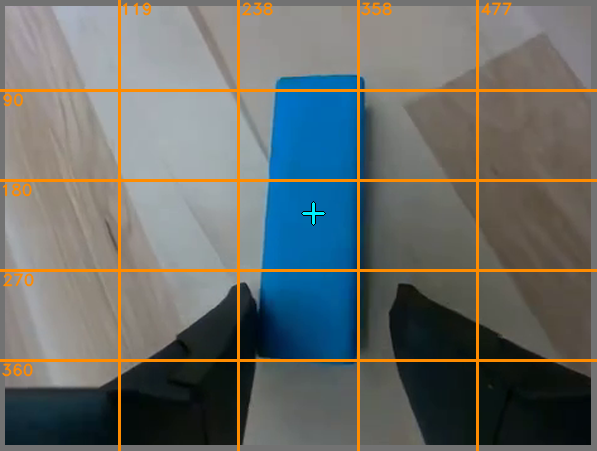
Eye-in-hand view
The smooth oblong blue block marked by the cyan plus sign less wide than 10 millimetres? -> No
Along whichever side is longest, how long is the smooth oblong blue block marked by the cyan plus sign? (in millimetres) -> 74
